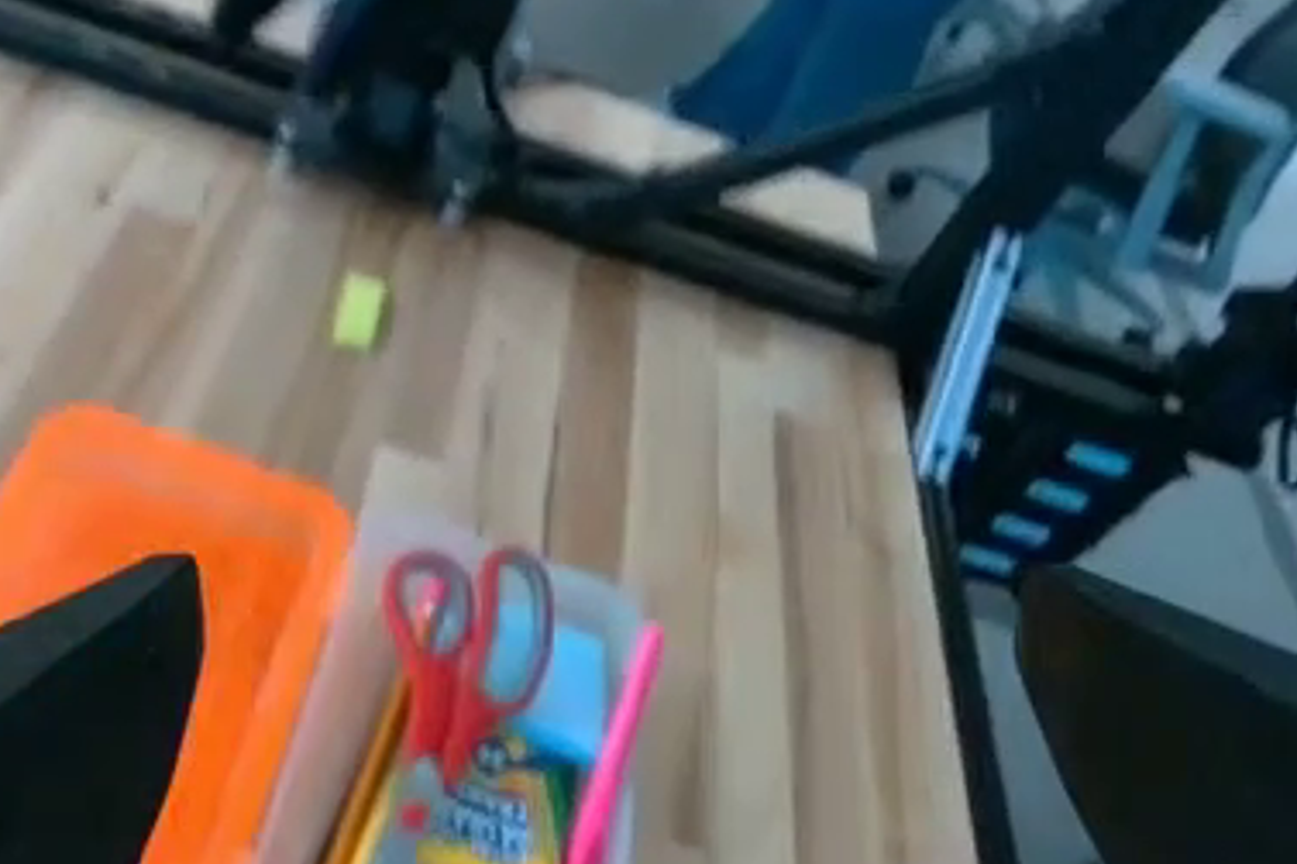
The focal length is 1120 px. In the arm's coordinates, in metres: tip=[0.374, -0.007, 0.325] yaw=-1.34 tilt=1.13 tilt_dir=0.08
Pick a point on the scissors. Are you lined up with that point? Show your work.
Scissors: at (445, 614)
Spot straight below the gripper: below the picture
Gap right in the picture ≈ 0.044 m
Gap up in the picture ≈ 0.194 m
Picture right, in the arm's axes = (cos(yaw), sin(yaw)) = (cos(-1.34), sin(-1.34)) = (0.229, -0.973)
Picture up, in the arm's axes = (-sin(yaw), cos(yaw)) = (0.973, 0.229)
Move = gap right · picture right + gap up · picture up = 0.044 · (0.229, -0.973) + 0.194 · (0.973, 0.229) = (0.199, 0.002) m
New position = tip + move = (0.374, -0.007) + (0.199, 0.002) = (0.573, -0.005) m
Distance to move = √(0.199² + 0.002²) = 0.199 m
Lined up (within 0.02 m)? 0.199 ≥ 0.02, so no
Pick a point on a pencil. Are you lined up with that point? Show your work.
Pencil: at (362, 796)
Spot straight below the gripper: below the picture
Gap right in the picture ≈ 0.023 m
Gap up in the picture ≈ 0.127 m
Picture right, in the arm's axes = (cos(yaw), sin(yaw)) = (cos(-1.34), sin(-1.34)) = (0.229, -0.973)
Picture up, in the arm's axes = (-sin(yaw), cos(yaw)) = (0.973, 0.229)
Move = gap right · picture right + gap up · picture up = 0.023 · (0.229, -0.973) + 0.127 · (0.973, 0.229) = (0.129, 0.007) m
New position = tip + move = (0.374, -0.007) + (0.129, 0.007) = (0.503, 0.000) m
Distance to move = √(0.129² + 0.007²) = 0.129 m
Lined up (within 0.02 m)? 0.129 ≥ 0.02, so no
